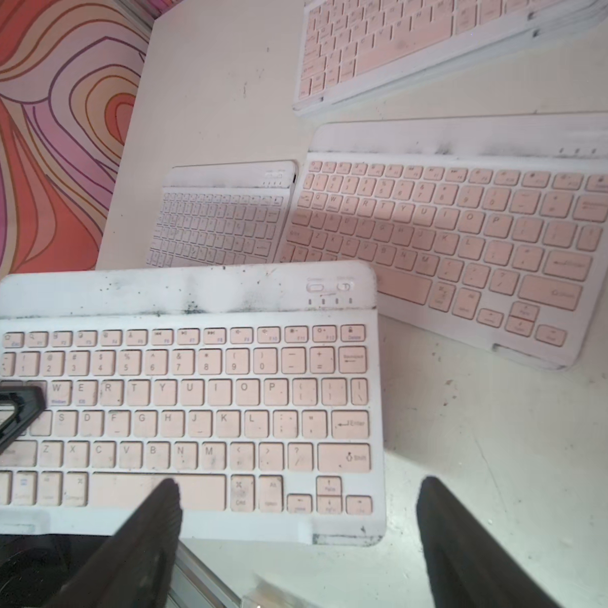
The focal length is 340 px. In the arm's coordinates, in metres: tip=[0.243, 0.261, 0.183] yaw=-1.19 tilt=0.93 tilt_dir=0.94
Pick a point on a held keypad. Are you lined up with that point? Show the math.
Held keypad: pixel (185, 401)
Where the gripper would land, going straight down: (450, 447)
Error right in the image ≈ -0.118 m
Error up in the image ≈ 0.027 m
Image right, in the arm's axes = (cos(yaw), sin(yaw)) = (cos(-1.19), sin(-1.19)) = (0.372, -0.928)
Image up, in the arm's axes = (-sin(yaw), cos(yaw)) = (0.928, 0.372)
Move = error right × image right + error up × image up = -0.118 × (0.372, -0.928) + 0.027 × (0.928, 0.372) = (-0.019, 0.120) m
New position = tip + move = (0.243, 0.261) + (-0.019, 0.120) = (0.224, 0.381) m
Distance to move = √((-0.019)² + 0.120²) = 0.121 m
Lined up (within 0.02 m)? 0.121 ≥ 0.02, so no
